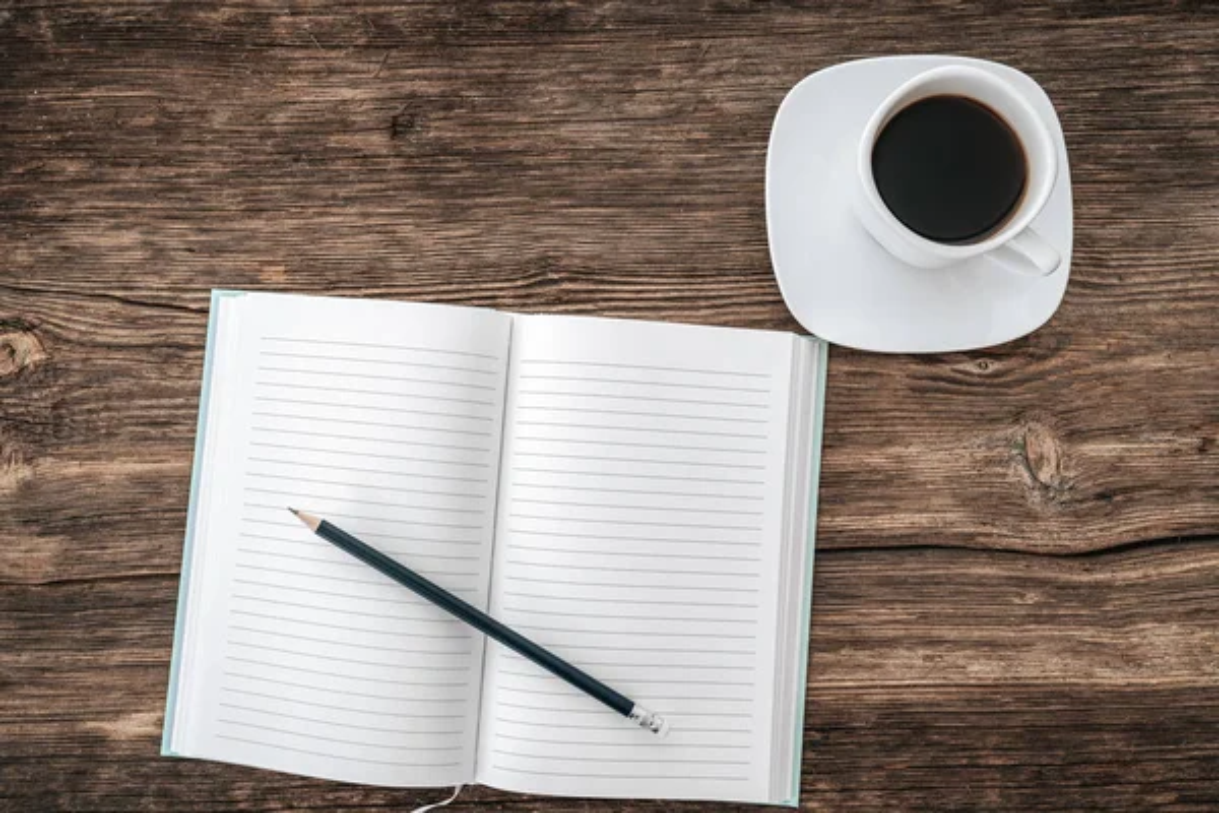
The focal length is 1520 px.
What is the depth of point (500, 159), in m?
0.71
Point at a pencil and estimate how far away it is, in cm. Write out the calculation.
Position in the image: (484, 622)
Edge pixels: (289, 509), (667, 732)
Size in pixels = sqrt((667 - 289)^2 + (732 - 509)^2) = 439 px
Actual size ≈ 19.1 cm
Depth = focal length * actual size / size in pixels = 1520 * 19.1 / 439 = 66.1 cm
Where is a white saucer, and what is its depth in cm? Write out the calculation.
Position in the image: (864, 269)
Edge pixels: (775, 118), (1002, 342)
Size in pixels = sqrt((1002 - 775)^2 + (342 - 118)^2) = 319 px
Actual size ≈ 14.1 cm
Depth = focal length * actual size / size in pixels = 1520 * 14.1 / 319 = 67.2 cm
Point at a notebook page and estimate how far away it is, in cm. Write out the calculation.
Position in the image: (378, 482)
Edge pixels: (322, 775), (370, 303)
Size in pixels = sqrt((370 - 322)^2 + (775 - 303)^2) = 474 px
Actual size ≈ 21.0 cm
Depth = focal length * actual size / size in pixels = 1520 * 21.0 / 474 = 67.3 cm
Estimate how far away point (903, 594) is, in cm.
69.5
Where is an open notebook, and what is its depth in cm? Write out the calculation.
Position in the image: (506, 523)
Edge pixels: (189, 535), (811, 559)
Size in pixels = sqrt((811 - 189)^2 + (559 - 535)^2) = 622 px
Actual size ≈ 27.7 cm
Depth = focal length * actual size / size in pixels = 1520 * 27.7 / 622 = 67.7 cm
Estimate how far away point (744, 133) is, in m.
0.70
